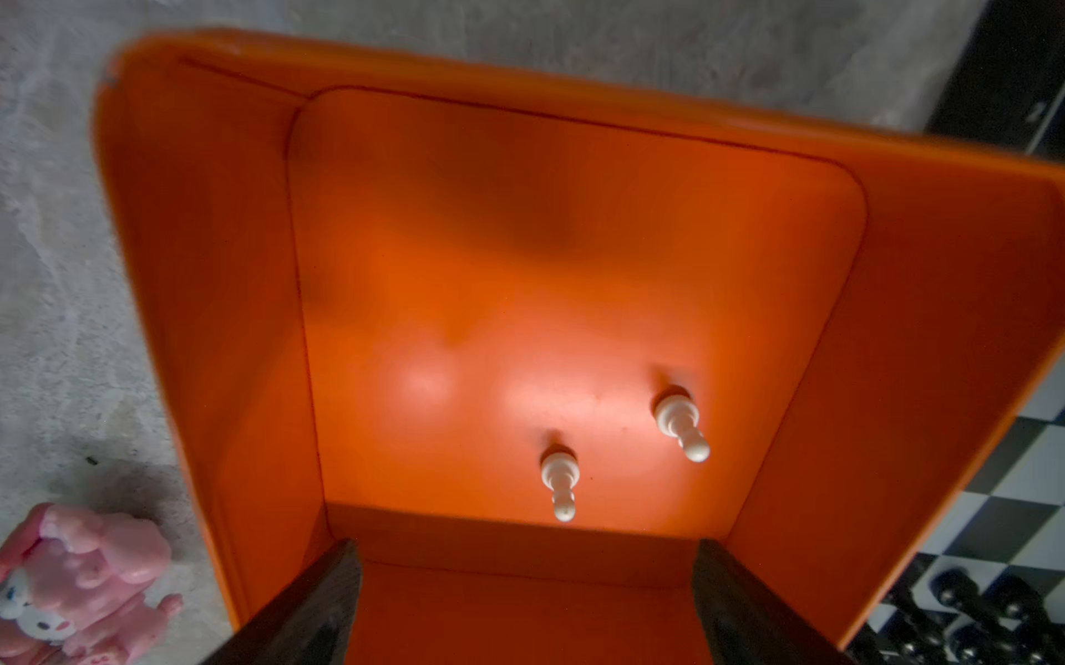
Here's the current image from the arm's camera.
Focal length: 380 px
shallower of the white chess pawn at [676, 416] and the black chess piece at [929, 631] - the white chess pawn
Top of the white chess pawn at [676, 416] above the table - 3 centimetres
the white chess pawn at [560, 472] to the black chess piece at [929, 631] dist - 19 centimetres
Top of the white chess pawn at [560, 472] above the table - 3 centimetres
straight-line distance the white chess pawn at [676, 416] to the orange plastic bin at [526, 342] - 6 centimetres
